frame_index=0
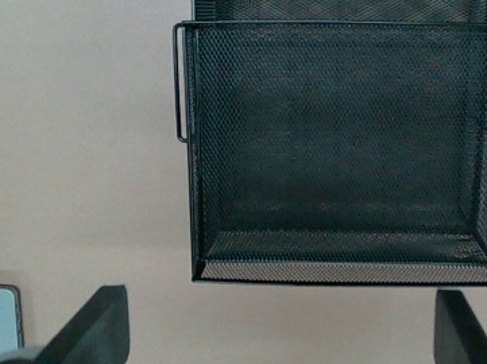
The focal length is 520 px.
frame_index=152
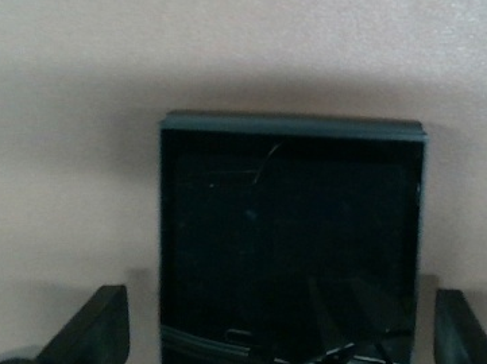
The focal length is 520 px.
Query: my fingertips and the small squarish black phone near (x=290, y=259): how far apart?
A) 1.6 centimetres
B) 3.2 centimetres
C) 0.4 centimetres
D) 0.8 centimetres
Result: B
